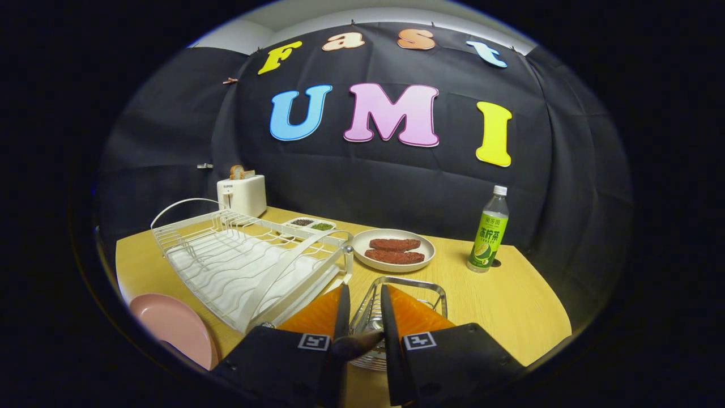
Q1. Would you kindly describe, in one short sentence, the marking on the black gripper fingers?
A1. Each finger has a square black-and-white marker on it.

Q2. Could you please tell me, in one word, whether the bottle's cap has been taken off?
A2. No

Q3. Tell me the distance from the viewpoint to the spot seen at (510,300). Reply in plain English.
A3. That's 22.1 cm.

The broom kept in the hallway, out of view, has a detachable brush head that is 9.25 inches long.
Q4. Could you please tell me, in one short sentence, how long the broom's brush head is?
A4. The broom's brush head is 9.25 inches long.

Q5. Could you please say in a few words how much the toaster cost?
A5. The photo can't tell.

